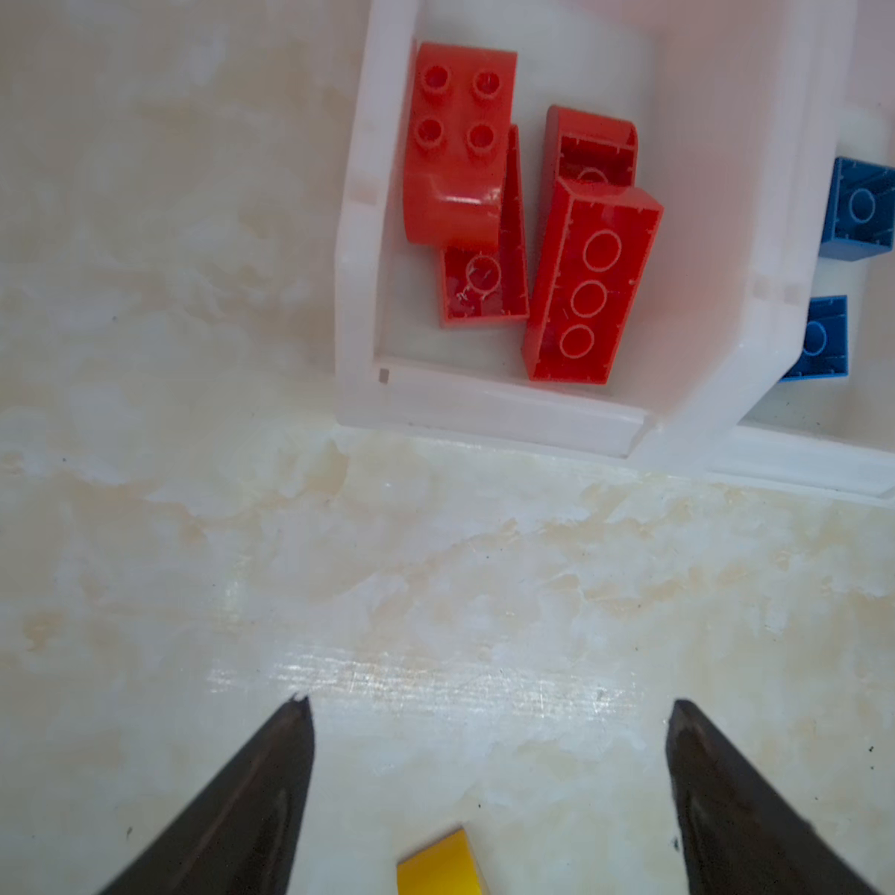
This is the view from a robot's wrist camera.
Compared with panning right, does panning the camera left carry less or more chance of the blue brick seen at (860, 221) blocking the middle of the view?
Less
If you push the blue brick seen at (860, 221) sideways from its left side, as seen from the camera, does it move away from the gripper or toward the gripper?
Away from the gripper
